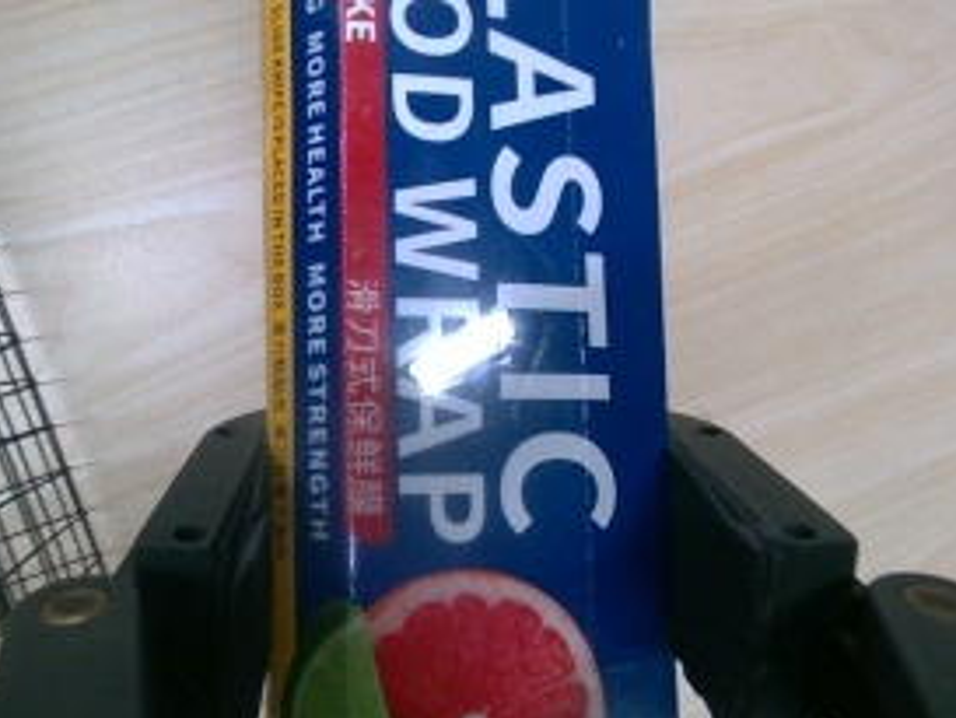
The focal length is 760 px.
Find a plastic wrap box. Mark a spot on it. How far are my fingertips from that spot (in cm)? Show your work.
Where the fingertips would meet: at (454, 471), depth: about 11.4 cm
Plastic wrap box: at (470, 351), depth: about 8.2 cm
Forward = object depth - fingertip depth = 8.2 - 11.4 = -3.2 cm
Right of the fingertips: about -0.1 cm
Down from the fingertips: about -1.5 cm
Distance = sqrt(forward^2 + right^2 + down^2) = sqrt((-3.2)^2 + (-0.1)^2 + (-1.5)^2) = 3.5 cm
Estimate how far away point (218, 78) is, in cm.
21.2
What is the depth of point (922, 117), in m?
0.245
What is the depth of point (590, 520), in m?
0.082
